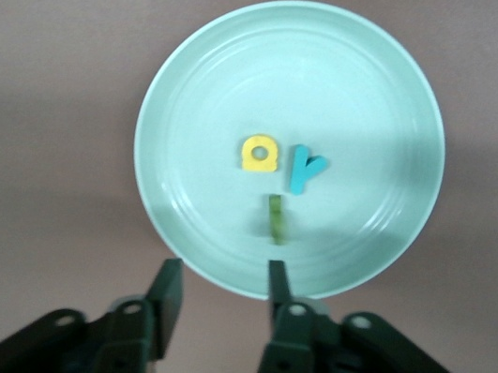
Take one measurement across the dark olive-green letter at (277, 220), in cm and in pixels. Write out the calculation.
Physical size ≈ 3.8 cm
Endpoints: (274, 194), (280, 244)
Apparent size = √((280 - 274)² + (244 - 194)²) = 50 px
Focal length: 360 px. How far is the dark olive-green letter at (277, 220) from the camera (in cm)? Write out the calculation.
Depth = focal length · physical size / apparent size = 360 · 3.8 / 50 = 27.4 cm
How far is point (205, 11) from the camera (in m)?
0.24
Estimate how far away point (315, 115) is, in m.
0.25
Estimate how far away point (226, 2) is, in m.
0.24
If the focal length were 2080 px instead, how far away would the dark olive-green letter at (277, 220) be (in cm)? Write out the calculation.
Depth = focal length · physical size / apparent size = 2080 · 3.8 / 50 = 158.1 cm
